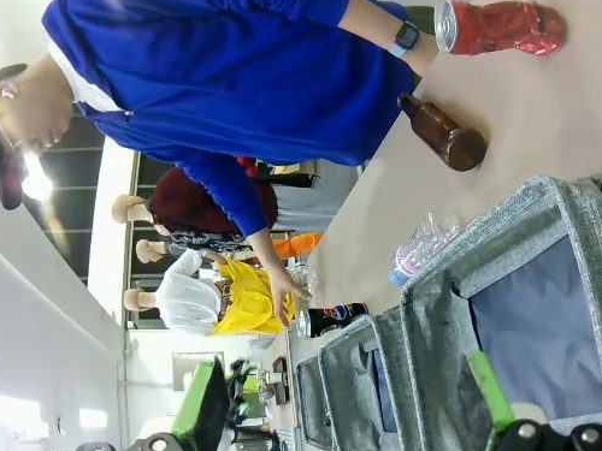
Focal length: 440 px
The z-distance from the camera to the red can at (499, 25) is 32.5 centimeters.
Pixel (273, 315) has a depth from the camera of 260.3 centimeters.
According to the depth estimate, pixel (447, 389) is 47.7 centimeters from the camera.
